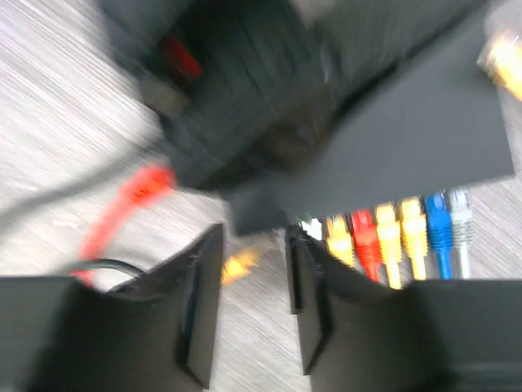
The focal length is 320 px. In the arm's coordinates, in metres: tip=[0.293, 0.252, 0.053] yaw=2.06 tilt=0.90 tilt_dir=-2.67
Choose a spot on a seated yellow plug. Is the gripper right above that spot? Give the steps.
Seated yellow plug: pixel (339, 242)
Spot straight below the gripper: (256, 234)
Gap right in the image: about 0.045 m
Gap up in the image: about -0.006 m
Image right, in the arm's axes = (cos(yaw), sin(yaw)) = (cos(2.06), sin(2.06)) = (-0.470, 0.883)
Image up, in the arm's axes = (-sin(yaw), cos(yaw)) = (-0.883, -0.470)
Move = gap right * image right + gap up * image up = 0.045 * (-0.470, 0.883) + (-0.006) * (-0.883, -0.470) = (-0.016, 0.043) m
Goal = tip + move = (0.293, 0.252) + (-0.016, 0.043) = (0.277, 0.295) m
Length of the move = sqrt((-0.016)^2 + 0.043^2) = 0.046 m
Lined up (within 0.02 m)? 0.046 >= 0.02, so no
